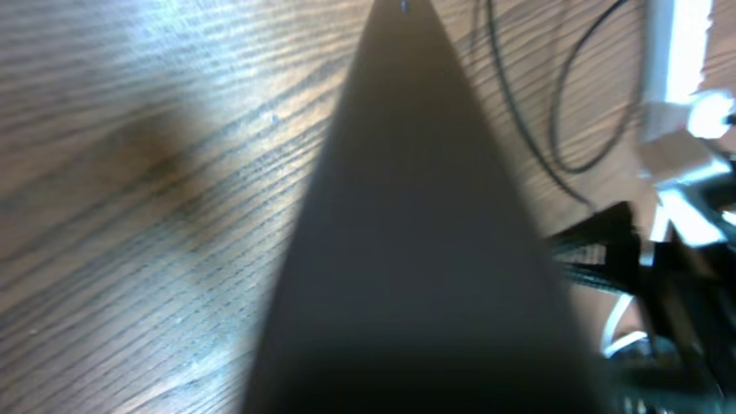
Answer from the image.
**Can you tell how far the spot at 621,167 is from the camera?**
Roughly 15.8 inches from the viewpoint.

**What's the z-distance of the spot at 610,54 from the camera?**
The camera is 13.2 inches from the spot at 610,54.

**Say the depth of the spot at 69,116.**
Maybe 5.5 inches.

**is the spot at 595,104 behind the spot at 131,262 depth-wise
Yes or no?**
yes

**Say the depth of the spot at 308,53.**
Depth: 7.3 inches.

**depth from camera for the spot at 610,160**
Somewhere near 15.1 inches.

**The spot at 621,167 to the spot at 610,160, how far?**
Approximately 1.2 inches.

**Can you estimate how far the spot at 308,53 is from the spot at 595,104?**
My estimate is 11.2 inches.

